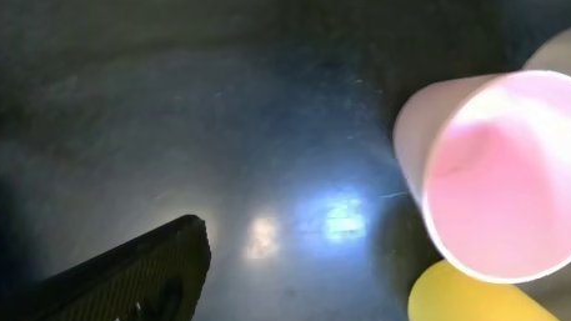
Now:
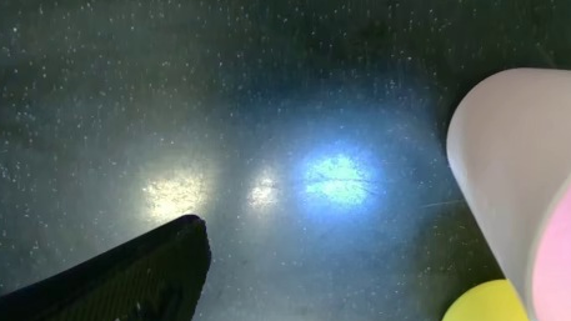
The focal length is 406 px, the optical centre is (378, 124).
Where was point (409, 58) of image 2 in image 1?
[359, 81]
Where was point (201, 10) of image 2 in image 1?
[202, 57]
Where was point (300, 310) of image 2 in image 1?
[290, 290]
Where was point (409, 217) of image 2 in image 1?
[372, 206]
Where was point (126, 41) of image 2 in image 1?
[148, 84]
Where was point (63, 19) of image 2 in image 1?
[103, 71]
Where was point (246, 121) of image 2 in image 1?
[239, 137]
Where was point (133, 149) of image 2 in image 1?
[154, 164]
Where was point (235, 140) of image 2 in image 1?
[231, 152]
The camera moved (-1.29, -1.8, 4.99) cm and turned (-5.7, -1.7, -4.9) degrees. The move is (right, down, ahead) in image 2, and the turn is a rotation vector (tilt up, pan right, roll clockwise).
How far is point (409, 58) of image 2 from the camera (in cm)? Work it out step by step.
Match in image 1: (359, 81)
Lens distortion: small
Corrected for the turn = (359, 81) rotated by (5.7, 1.7, 4.9) degrees = (376, 39)
Disparity in x = 376 − 409 = -33 px
Pixels from centre = 376 − 378 = -2 px
Depth = (focal length × move right − pixels from centre × move ahead) / disparity = (406 × (-1.29) − (-2) × 4.99) / (-33) = (-523.74 − (-9.98)) / (-33) = -513.76 / (-33) = 15.6 cm
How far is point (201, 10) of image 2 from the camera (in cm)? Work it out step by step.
Match in image 1: (202, 57)
Lens distortion: small
Corrected for the turn = (202, 57) rotated by (5.7, 1.7, 4.9) degrees = (220, 1)
Disparity in x = 220 − 201 = 19 px
Pixels from centre = 220 − 378 = -158 px
Depth = (focal length × move right − pixels from centre × move ahead) / disparity = (406 × (-1.29) − (-158) × 4.99) / 19 = (-523.74 − (-788.42)) / 19 = 264.68 / 19 = 13.9 cm
